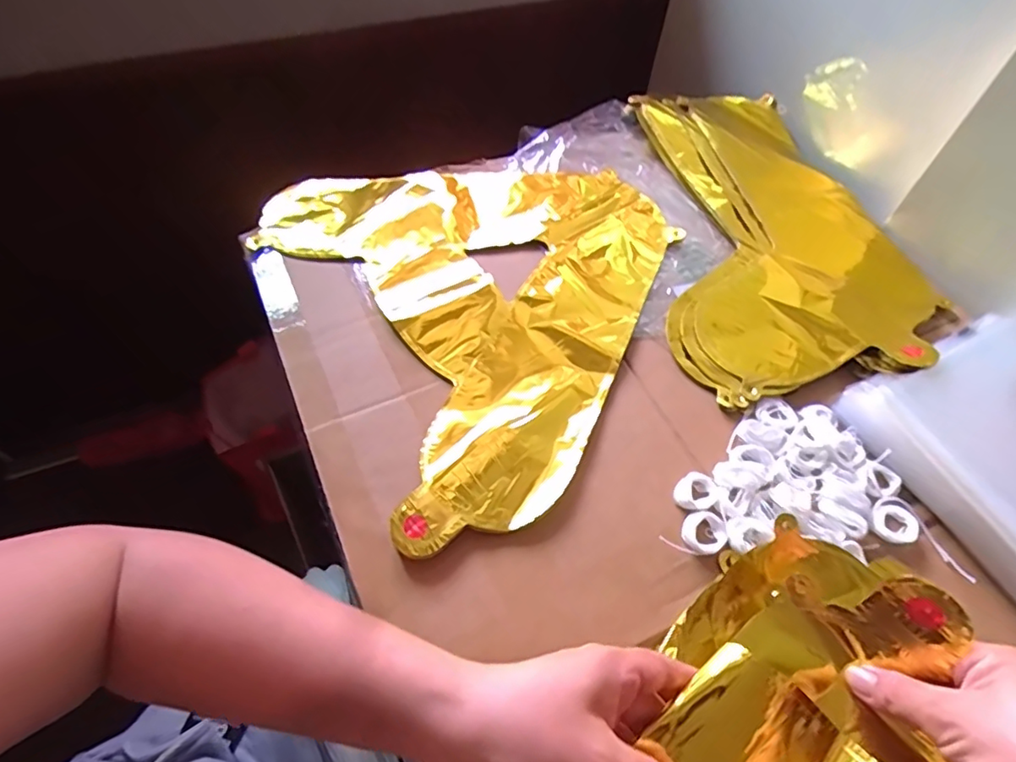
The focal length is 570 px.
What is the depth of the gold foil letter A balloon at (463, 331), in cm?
49.9
